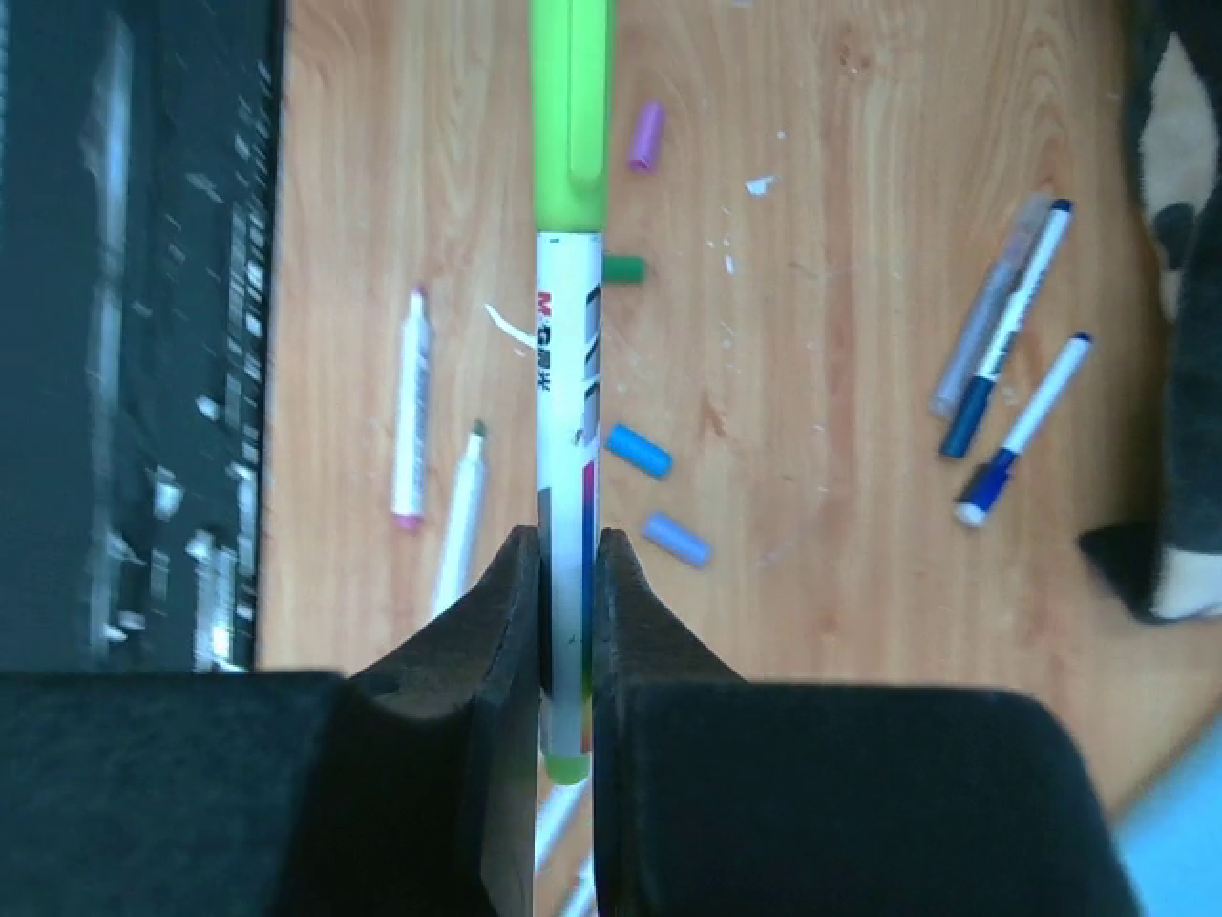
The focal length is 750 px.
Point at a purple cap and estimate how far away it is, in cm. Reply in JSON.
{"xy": [642, 157], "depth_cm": 34.4}
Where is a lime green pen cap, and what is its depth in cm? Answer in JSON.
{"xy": [569, 29], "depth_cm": 9.6}
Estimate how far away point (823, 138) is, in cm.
36.3
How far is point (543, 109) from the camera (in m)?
0.100
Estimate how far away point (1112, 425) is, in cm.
36.5
